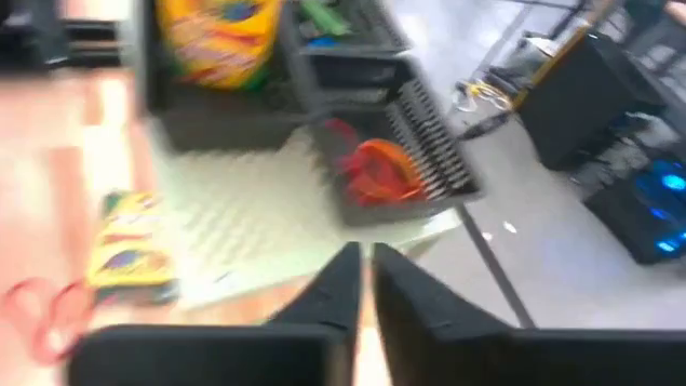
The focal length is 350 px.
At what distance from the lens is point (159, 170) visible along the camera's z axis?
244 mm

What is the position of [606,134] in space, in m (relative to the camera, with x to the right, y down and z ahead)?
(1.433, -0.316, 1.900)

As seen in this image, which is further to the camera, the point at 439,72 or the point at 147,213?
the point at 439,72

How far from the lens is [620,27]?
2.28 metres

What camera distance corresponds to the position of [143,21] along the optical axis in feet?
0.81

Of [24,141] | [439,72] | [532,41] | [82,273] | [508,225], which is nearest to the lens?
[82,273]

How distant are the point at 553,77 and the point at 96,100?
2296mm

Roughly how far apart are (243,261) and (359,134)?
15.9 cm

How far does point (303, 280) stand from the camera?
0.789 ft

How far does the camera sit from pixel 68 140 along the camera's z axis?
1.293ft

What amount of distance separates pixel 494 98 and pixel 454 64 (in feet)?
1.22

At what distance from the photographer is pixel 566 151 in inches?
78.70

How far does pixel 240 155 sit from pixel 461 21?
124.13 inches

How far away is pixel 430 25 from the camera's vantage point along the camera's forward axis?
2.67m

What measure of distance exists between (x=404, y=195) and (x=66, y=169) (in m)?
0.36

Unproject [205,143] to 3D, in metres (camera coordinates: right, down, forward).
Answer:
(-0.098, -0.035, 0.249)

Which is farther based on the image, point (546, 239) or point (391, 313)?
point (546, 239)

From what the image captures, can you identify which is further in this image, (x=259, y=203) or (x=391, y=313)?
(x=259, y=203)

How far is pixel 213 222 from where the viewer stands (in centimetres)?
23.6

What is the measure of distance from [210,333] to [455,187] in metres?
0.27

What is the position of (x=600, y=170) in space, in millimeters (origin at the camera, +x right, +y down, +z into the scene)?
(1573, -138, 2137)

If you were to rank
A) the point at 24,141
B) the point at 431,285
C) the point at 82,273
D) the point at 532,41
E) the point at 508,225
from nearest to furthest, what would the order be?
1. the point at 431,285
2. the point at 82,273
3. the point at 24,141
4. the point at 508,225
5. the point at 532,41

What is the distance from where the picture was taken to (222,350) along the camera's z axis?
33 millimetres
